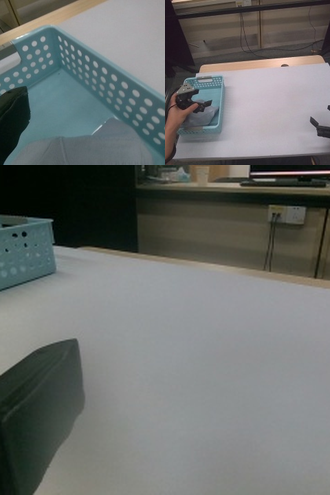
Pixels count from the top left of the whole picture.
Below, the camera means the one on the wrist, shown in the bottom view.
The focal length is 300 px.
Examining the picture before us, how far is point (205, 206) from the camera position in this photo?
151.9 cm

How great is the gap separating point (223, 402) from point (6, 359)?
0.669ft

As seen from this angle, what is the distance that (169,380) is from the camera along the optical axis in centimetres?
24.7

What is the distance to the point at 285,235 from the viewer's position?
138.1cm

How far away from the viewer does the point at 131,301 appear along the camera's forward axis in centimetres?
39.6

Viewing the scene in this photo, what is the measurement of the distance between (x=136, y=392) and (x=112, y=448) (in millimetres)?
53

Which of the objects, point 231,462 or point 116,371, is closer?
point 231,462

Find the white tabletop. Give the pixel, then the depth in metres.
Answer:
(217,344), 0.290 metres

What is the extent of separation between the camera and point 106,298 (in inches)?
16.13

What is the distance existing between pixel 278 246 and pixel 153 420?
4.643ft

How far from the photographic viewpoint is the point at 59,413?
0.080m

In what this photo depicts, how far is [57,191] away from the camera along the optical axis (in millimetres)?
1125

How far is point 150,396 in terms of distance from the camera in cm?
23.1

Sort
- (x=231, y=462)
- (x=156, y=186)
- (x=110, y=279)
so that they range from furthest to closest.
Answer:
(x=156, y=186)
(x=110, y=279)
(x=231, y=462)

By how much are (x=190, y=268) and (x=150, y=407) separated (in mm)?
339

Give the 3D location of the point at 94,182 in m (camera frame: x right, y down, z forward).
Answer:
(-0.282, -0.598, 1.242)

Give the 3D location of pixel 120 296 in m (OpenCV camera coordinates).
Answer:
(-0.059, -0.046, 0.414)

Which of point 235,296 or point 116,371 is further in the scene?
point 235,296
